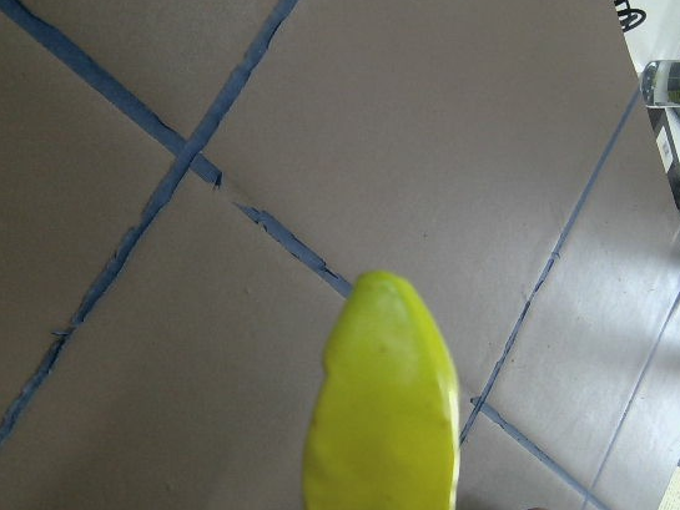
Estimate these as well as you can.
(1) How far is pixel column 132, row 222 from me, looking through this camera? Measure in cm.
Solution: 29.2 centimetres.
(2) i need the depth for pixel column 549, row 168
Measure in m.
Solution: Close to 0.565 metres.
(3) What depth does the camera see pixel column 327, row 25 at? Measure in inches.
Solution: 13.9 inches from the camera.
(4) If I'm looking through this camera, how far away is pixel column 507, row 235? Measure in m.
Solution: 0.537 metres or so.
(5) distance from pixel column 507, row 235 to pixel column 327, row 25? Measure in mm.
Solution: roughly 272 millimetres
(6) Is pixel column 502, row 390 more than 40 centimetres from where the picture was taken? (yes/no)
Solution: yes
